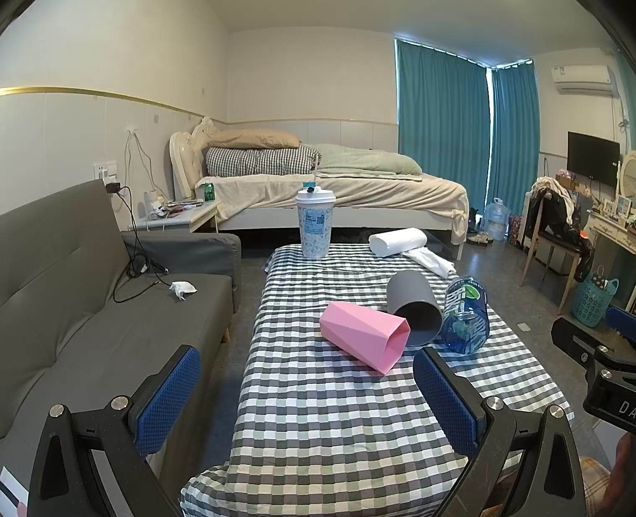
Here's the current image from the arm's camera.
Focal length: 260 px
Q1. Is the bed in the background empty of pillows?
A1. No, there are pillows on it.

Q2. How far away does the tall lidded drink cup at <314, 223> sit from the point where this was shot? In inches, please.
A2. 21.1

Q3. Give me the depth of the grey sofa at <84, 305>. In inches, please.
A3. 23.2

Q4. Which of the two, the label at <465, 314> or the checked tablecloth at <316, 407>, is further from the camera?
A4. label

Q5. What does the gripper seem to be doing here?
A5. Probably handling objects on a table

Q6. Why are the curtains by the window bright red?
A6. They're actually teal blue

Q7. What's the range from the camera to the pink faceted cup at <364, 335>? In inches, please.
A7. 10.0

